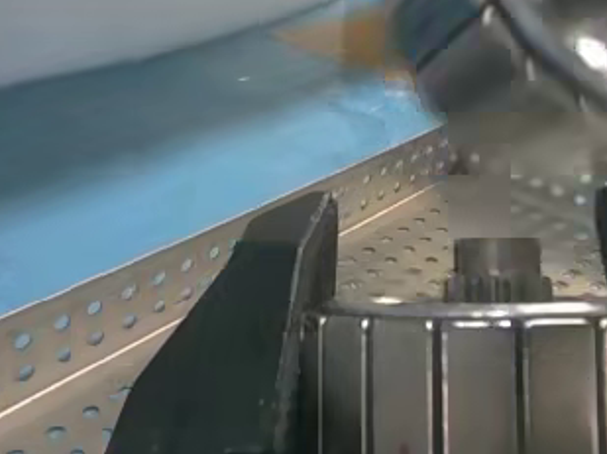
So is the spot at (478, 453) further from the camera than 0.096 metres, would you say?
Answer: No
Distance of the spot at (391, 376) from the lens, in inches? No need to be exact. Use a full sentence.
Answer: The range from the camera to the spot at (391, 376) is 3 inches.
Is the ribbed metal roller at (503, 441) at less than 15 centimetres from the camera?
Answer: Yes
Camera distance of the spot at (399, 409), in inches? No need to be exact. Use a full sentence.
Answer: Seen from the camera, the spot at (399, 409) lies at a depth of 3 inches.
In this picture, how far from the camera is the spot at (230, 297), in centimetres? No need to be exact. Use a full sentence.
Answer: Along the camera's viewing axis, the spot at (230, 297) is 8 centimetres out.
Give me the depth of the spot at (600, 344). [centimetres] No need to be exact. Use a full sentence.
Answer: The estimated depth of the spot at (600, 344) from the camera is 6 centimetres.
